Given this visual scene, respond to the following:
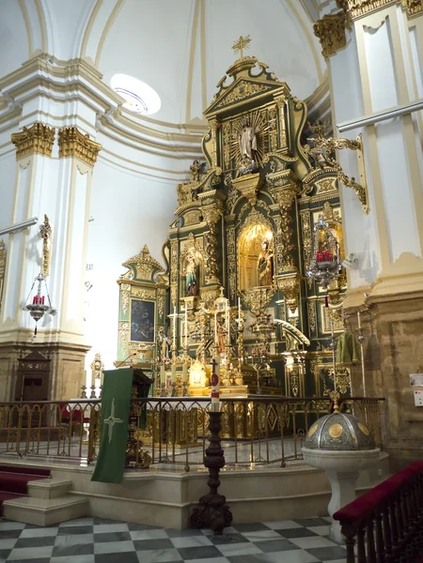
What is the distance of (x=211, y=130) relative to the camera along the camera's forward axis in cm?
1550

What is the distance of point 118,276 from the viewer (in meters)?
14.8

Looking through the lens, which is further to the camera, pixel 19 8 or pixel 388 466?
pixel 19 8

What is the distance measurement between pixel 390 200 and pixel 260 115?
8069mm

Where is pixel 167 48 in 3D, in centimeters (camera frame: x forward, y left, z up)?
(1723, 154, 824)

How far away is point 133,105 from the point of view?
1711cm

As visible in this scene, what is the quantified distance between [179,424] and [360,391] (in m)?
2.97

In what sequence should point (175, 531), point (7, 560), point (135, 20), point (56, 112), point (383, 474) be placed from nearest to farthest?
1. point (7, 560)
2. point (175, 531)
3. point (383, 474)
4. point (56, 112)
5. point (135, 20)

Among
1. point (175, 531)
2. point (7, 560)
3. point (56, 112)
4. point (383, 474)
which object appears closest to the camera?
point (7, 560)

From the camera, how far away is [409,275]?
7094 millimetres

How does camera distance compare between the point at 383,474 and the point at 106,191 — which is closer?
the point at 383,474

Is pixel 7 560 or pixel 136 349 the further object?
pixel 136 349

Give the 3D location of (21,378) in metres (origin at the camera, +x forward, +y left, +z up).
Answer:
(11.09, 4.32, -2.21)

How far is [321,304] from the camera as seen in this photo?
12.4m

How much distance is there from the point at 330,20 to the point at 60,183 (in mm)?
7701

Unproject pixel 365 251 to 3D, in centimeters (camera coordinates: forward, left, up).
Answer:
(815, -256, 49)

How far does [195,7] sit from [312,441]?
662 inches

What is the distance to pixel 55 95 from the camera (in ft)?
44.3

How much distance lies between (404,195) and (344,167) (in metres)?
1.55

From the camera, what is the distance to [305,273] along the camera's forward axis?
12.9 metres

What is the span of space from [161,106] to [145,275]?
643 centimetres

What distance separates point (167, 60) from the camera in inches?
684

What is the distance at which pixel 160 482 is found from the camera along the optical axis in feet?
18.2
